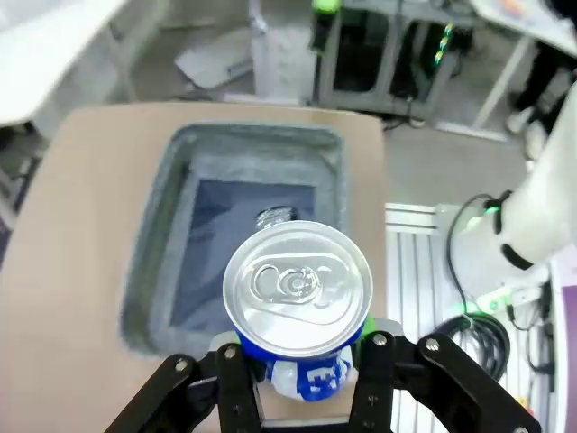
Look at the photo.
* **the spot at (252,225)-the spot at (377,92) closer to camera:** spot at (252,225)
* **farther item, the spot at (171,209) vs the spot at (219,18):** spot at (219,18)
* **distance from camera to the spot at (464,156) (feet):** 5.1
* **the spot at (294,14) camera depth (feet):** 4.4
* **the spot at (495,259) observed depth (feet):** 1.3
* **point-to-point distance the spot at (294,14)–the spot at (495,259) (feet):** 4.6
